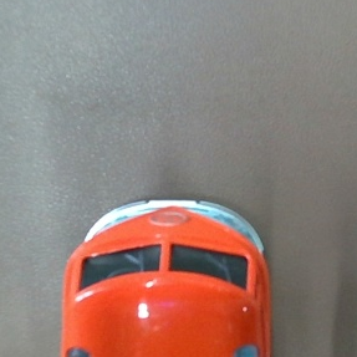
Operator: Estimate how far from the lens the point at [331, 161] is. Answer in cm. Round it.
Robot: Close to 14 cm.
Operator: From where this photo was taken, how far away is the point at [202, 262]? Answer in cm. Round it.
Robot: Close to 11 cm.
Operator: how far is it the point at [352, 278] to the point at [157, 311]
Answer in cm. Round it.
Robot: Best guess: 7 cm.
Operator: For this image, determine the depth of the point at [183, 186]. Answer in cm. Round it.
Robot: The point at [183, 186] sits about 14 cm away.
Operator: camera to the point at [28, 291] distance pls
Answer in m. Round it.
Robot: Roughly 0.15 m from the viewpoint.
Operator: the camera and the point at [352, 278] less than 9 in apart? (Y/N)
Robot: Y.
